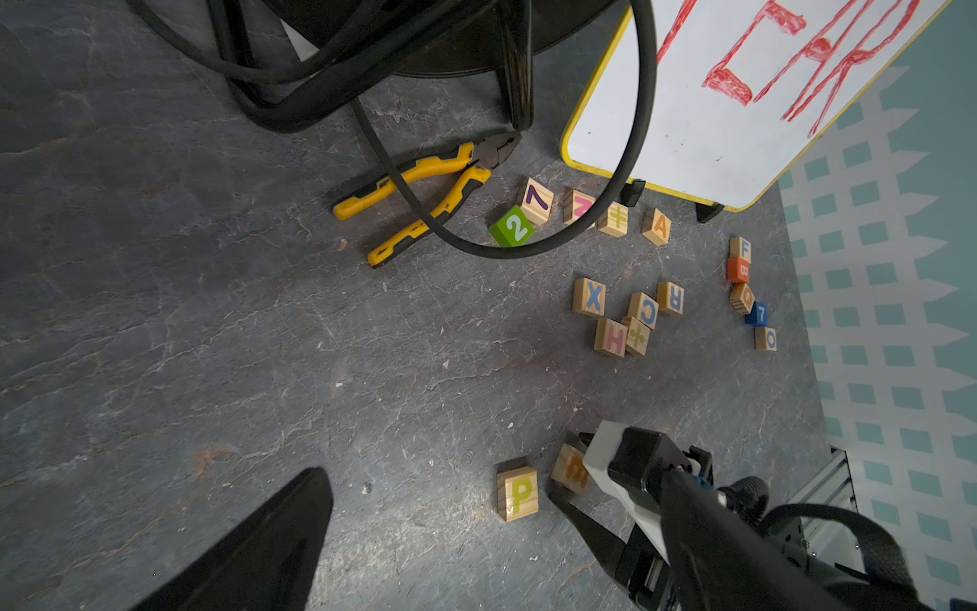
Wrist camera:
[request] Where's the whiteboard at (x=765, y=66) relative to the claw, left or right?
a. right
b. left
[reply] a. right
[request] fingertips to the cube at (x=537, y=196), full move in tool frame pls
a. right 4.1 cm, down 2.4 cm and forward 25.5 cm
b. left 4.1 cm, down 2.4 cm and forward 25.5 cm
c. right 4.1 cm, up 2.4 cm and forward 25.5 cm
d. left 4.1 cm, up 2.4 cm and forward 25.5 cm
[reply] c. right 4.1 cm, up 2.4 cm and forward 25.5 cm
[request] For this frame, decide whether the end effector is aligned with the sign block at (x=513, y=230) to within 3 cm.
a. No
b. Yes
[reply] b. Yes
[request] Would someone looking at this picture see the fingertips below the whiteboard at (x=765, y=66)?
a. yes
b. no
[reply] a. yes
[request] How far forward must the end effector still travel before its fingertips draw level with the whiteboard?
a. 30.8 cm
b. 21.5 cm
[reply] a. 30.8 cm
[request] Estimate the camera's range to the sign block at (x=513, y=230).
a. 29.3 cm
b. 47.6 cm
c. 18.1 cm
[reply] a. 29.3 cm
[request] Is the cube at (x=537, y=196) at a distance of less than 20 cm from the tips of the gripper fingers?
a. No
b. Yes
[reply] a. No
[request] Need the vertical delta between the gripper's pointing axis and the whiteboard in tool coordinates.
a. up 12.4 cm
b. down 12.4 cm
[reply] a. up 12.4 cm
